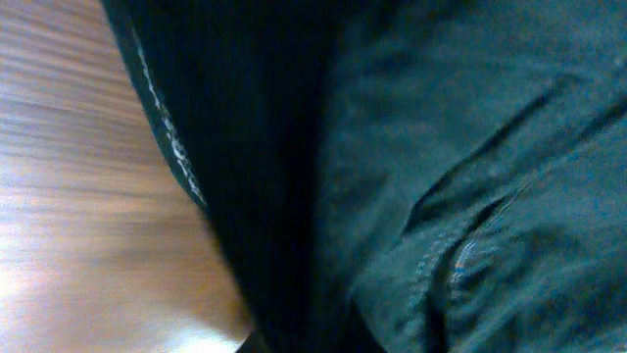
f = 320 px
- Can you tell me which is farther away, the surface at x=170, y=272 or the surface at x=50, y=181?
A) the surface at x=170, y=272
B) the surface at x=50, y=181
- A
- How far off is the surface at x=76, y=179 from the surface at x=208, y=273?
A) 2.9 centimetres
B) 7.6 centimetres
C) 4.7 centimetres
D) 1.8 centimetres
- C
- Looking at this photo, what's the depth of the surface at x=49, y=127?
A) 6.3 centimetres
B) 10.2 centimetres
- A
- Camera distance of the surface at x=135, y=215?
A) 4.9 centimetres
B) 8.1 centimetres
- B
- Depth estimate for the surface at x=208, y=273, please.
A) 10.1 centimetres
B) 40.6 centimetres
C) 5.1 centimetres
D) 20.3 centimetres
- A
- The surface at x=79, y=106 is how far from the camera?
A) 26.7 centimetres
B) 6.3 centimetres
C) 10.2 centimetres
D) 16.5 centimetres
- B
- Estimate the distance from the camera to the surface at x=76, y=179.
A) 15.2 centimetres
B) 7.1 centimetres
C) 3.3 centimetres
- B
